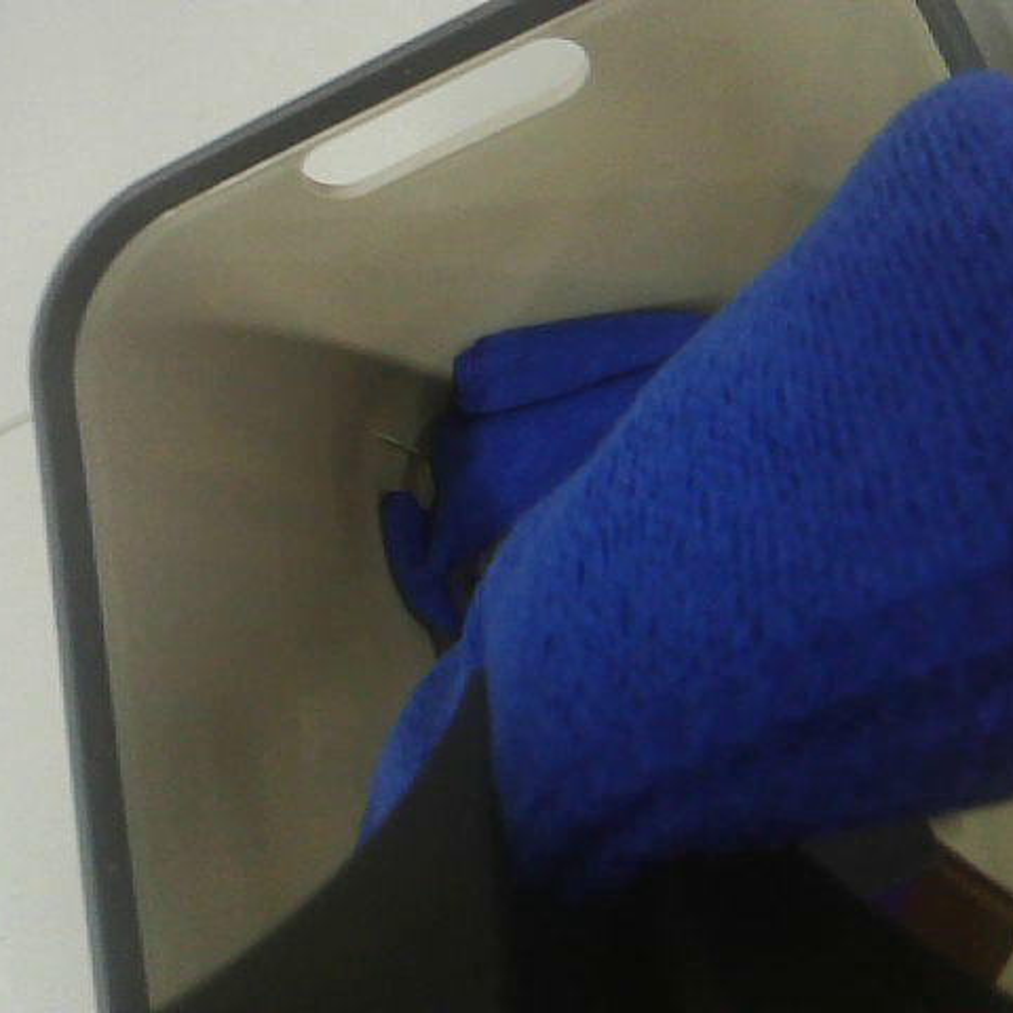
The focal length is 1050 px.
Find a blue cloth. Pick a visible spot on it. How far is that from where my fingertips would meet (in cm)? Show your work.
Where the fingertips would meet: pixel (552, 744), depth ≈ 12.0 cm
Blue cloth: pixel (543, 391), depth ≈ 42.3 cm
Forward = object depth - fingertip depth = 42.3 - 12.0 = 30.3 cm
Right of the fingertips ≈ -0.3 cm
Down from the fingertips ≈ -6.3 cm
Distance = √(forward² + right² + down²) = √(30.3² + (-0.3)² + (-6.3)²) = 30.9 cm
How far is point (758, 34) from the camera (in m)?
0.301
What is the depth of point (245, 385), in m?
0.370
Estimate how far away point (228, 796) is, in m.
0.308
